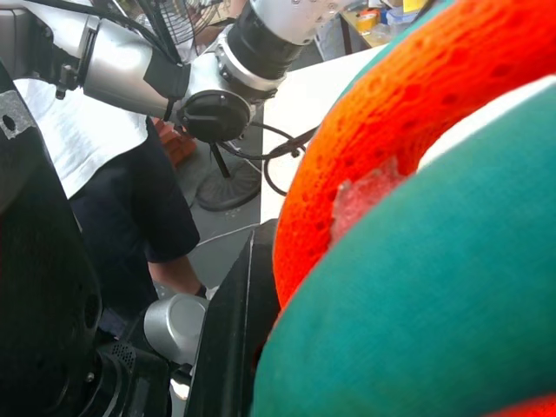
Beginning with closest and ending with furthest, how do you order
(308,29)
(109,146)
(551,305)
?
(551,305), (308,29), (109,146)

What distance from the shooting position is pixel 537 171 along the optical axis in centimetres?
3.9

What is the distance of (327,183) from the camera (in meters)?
0.06

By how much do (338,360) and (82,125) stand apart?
697mm

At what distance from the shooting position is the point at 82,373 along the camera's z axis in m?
0.23

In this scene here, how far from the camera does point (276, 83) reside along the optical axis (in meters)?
0.28

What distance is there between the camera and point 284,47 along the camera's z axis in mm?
245

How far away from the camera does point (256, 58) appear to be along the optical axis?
0.26 m

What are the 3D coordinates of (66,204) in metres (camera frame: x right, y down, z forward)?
(-0.131, -0.002, 0.215)

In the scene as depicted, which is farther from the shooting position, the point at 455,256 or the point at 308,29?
the point at 308,29

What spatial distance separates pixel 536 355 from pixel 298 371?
1.23 inches

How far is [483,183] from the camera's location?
42 mm

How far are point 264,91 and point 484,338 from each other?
0.878 ft

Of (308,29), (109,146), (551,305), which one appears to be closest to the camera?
(551,305)

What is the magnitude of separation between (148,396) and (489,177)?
328 millimetres

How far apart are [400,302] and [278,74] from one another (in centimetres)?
25.5

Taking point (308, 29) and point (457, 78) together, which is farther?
point (308, 29)

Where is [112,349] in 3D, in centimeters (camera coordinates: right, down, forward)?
(-13.8, 12.2, 29.2)

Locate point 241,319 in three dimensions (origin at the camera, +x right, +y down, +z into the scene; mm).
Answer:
(-6, 21, 64)

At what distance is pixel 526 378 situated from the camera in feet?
0.14

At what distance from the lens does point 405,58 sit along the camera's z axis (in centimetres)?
4.9

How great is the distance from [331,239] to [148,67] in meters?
0.26

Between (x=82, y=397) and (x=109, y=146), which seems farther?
(x=109, y=146)
